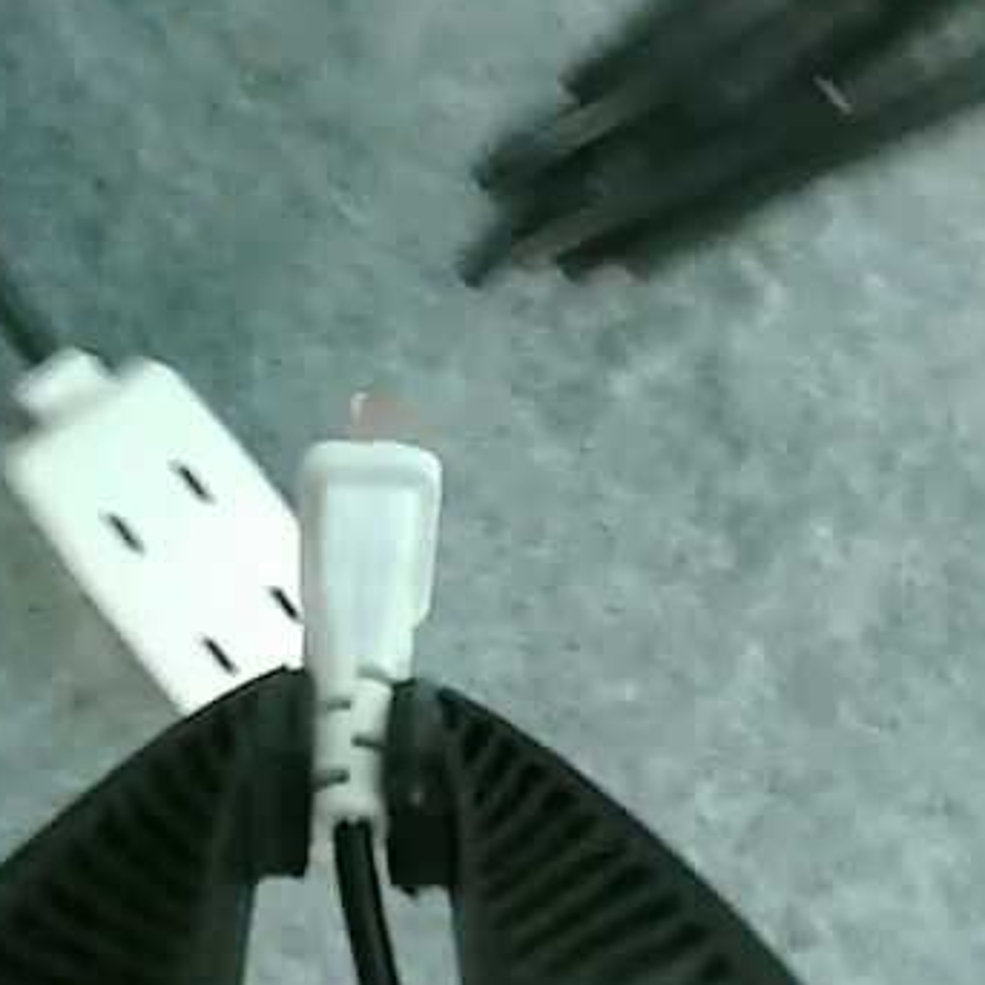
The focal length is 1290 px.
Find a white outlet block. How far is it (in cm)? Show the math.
Location: (173, 529)
Opposite edges: (81, 581), (249, 456)
Size in the image = √((249 − 81)² + (581 − 456)²) = 209 px
Real size ≈ 2.9 cm
Depth = focal length × real size ÷ size in the image = 1290 × 2.9 ÷ 209 = 17.9 cm
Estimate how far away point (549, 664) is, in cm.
21.0
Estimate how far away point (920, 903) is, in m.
0.216
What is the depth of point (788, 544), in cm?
21.6
